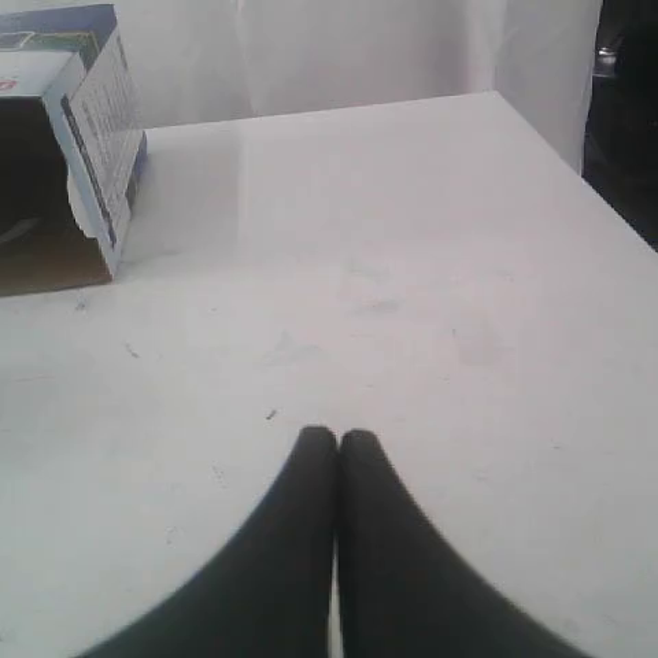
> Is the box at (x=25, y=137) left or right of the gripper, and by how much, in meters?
Just about 0.187 m left.
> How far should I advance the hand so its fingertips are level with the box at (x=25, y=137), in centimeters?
Something like 32.6 cm.
